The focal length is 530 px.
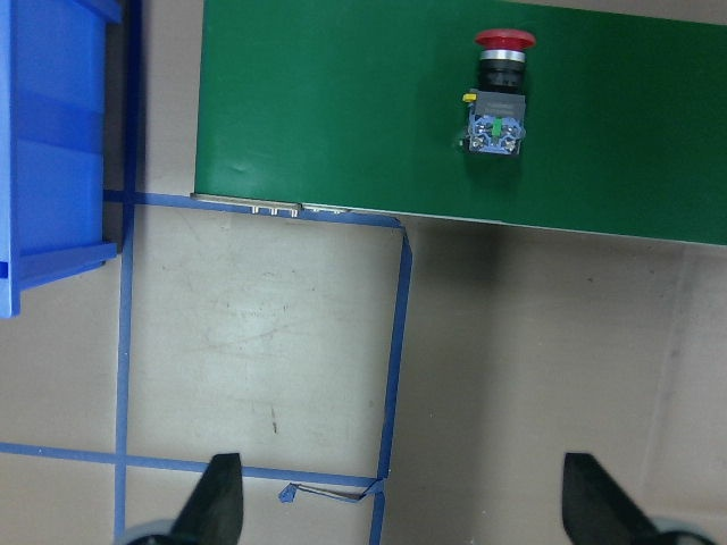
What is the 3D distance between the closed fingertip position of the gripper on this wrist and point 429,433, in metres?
0.329

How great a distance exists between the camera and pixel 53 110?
0.361 metres

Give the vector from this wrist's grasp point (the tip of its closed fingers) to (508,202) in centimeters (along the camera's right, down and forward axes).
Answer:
(8.8, -10.9, 21.4)

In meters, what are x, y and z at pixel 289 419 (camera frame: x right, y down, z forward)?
(-0.069, 0.130, 0.473)

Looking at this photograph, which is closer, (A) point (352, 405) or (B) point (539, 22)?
(B) point (539, 22)

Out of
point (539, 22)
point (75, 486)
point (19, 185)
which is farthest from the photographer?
point (75, 486)

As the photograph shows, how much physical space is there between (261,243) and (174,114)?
0.127 meters

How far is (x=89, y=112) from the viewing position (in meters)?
0.406

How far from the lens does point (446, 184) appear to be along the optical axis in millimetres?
373

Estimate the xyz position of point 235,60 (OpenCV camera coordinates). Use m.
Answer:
(-0.090, -0.147, 0.363)

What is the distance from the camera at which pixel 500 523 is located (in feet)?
1.603

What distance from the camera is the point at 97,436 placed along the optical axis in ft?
1.563

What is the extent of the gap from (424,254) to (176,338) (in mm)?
228

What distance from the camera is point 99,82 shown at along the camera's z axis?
0.414 metres

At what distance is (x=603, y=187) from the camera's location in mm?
374

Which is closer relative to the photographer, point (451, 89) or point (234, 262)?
point (451, 89)

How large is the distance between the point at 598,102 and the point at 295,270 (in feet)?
0.870

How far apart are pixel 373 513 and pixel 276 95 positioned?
1.221ft

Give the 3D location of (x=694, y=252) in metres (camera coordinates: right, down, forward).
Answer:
(0.281, -0.019, 0.450)

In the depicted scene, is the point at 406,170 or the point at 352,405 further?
the point at 352,405

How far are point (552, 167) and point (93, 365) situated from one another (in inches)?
16.34

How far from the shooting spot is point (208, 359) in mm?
465

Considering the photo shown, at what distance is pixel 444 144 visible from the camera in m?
0.370

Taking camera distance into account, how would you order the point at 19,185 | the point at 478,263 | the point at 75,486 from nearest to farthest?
1. the point at 19,185
2. the point at 478,263
3. the point at 75,486

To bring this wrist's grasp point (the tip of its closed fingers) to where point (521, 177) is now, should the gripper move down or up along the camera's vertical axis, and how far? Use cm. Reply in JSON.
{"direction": "up", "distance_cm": 12.6}

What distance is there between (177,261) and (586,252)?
35.0cm

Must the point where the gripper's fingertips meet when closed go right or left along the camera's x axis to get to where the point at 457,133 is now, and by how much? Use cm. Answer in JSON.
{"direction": "right", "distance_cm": 5.1}
